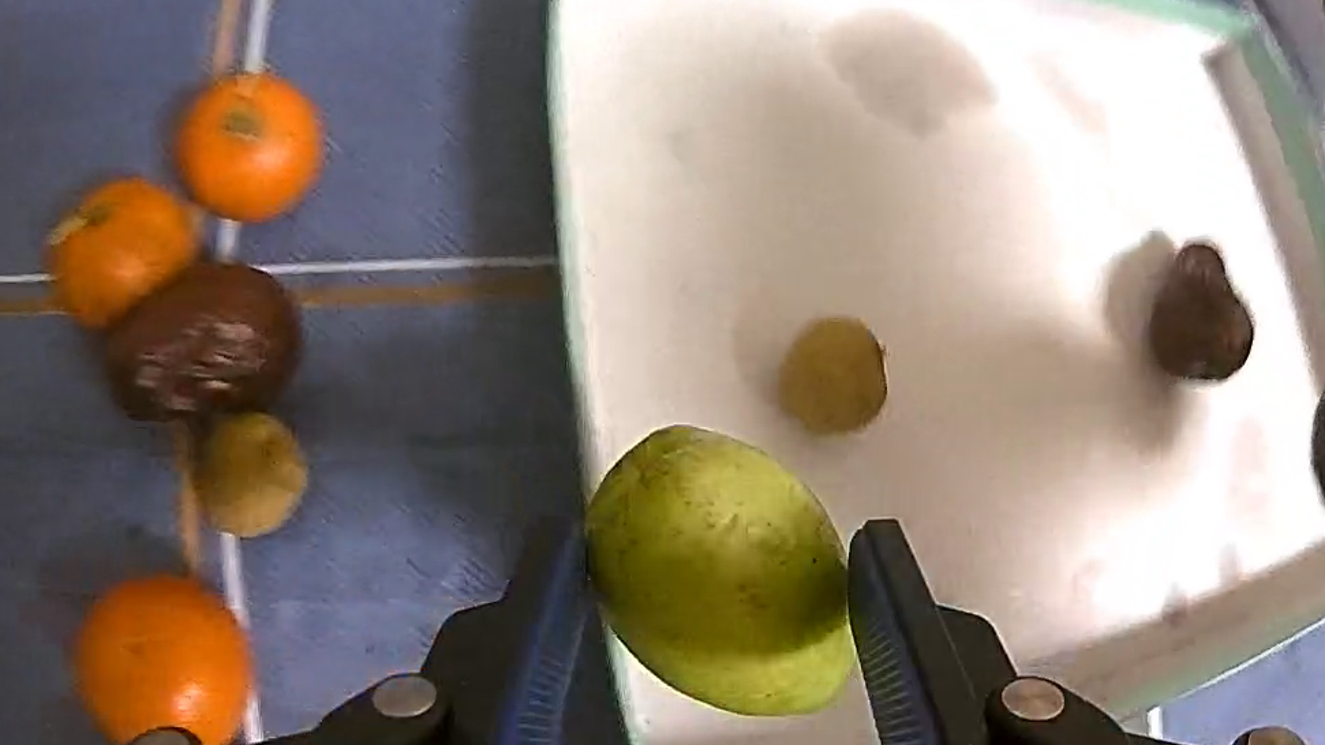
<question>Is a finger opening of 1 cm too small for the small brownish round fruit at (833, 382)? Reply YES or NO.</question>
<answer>YES</answer>
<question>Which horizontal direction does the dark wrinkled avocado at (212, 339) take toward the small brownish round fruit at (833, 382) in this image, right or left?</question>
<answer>right</answer>
